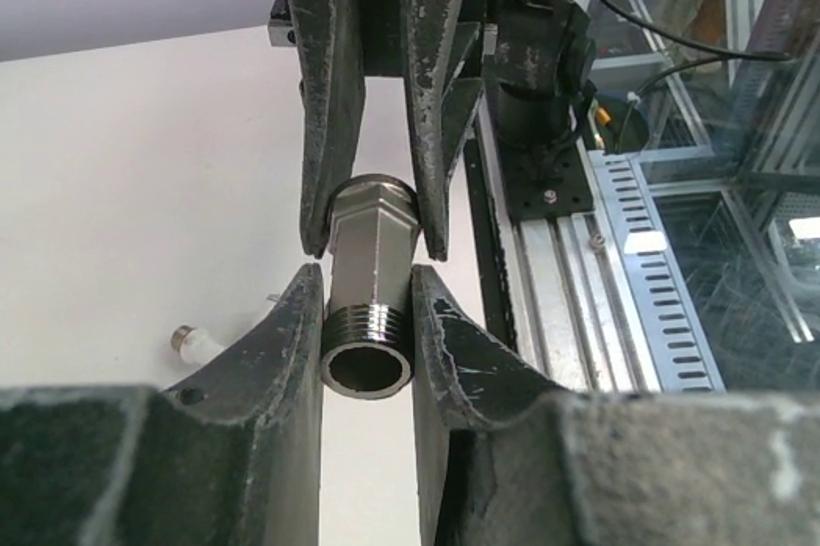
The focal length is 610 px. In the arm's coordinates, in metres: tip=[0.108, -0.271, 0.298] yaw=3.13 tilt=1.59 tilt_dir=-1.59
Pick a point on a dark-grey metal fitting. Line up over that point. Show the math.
Dark-grey metal fitting: pixel (368, 344)
Spot straight below the gripper: (369, 281)
Gap right in the image ≈ 0.002 m
Gap up in the image ≈ -0.025 m
Image right, in the arm's axes = (cos(yaw), sin(yaw)) = (cos(3.13), sin(3.13)) = (-1.000, 0.012)
Image up, in the arm's axes = (-sin(yaw), cos(yaw)) = (-0.012, -1.000)
Move = gap right × image right + gap up × image up = 0.002 × (-1.000, 0.012) + (-0.025) × (-0.012, -1.000) = (-0.002, 0.025) m
New position = tip + move = (0.108, -0.271) + (-0.002, 0.025) = (0.106, -0.246) m
Distance to move = √((-0.002)² + 0.025²) = 0.025 m
Lined up before the move (within 0.02 m)? 0.025 ≥ 0.02, so no
